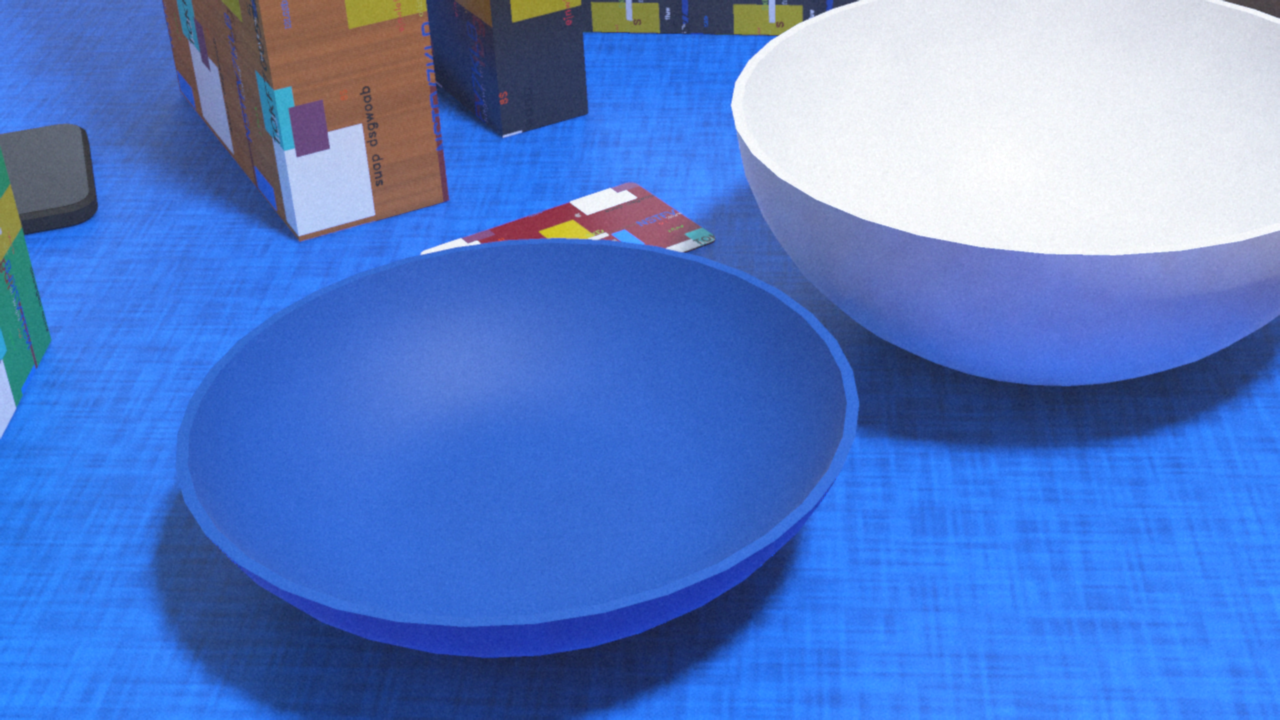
What depth would a depth sensor at the camera report for point column 273, row 496 in inches?

Approximately 18.4 inches.

Which one is closer to the lens, the bowl at column 1027, row 170 or point column 83, row 94, in this image?

The bowl at column 1027, row 170.

How far is the bowl at column 1027, row 170 located from point column 83, row 94 in inches?

Approximately 15.0 inches.

How far apart, point to point, are point column 94, row 261 and point column 1189, row 511 in inches?

Approximately 14.4 inches.

Is point column 528, row 641 farther from the camera than point column 197, row 380, or is it the other way around?

Point column 197, row 380.

